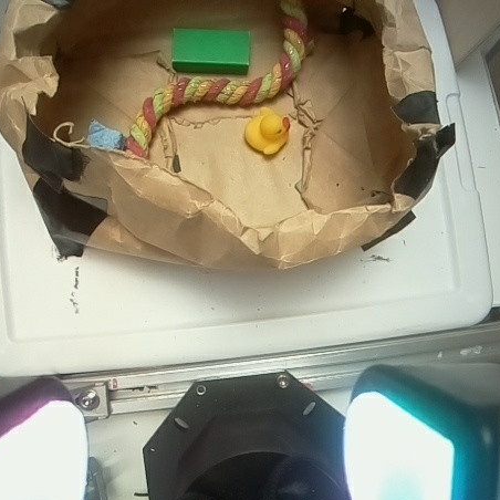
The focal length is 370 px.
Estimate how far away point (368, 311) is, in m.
0.286
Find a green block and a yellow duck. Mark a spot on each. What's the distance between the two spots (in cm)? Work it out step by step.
Green block: pixel (200, 50), depth ≈ 28.6 cm
Yellow duck: pixel (269, 129), depth ≈ 27.4 cm
Offset across the image ≈ 8.7 cm
Depth offset = 28.6 - 27.4 = 1.2 cm
Total distance = √(offset across the image² + depth offset²) = √(8.7² + 1.2²) = 8.8 cm
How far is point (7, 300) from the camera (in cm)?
28.9
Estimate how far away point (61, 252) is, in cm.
29.0
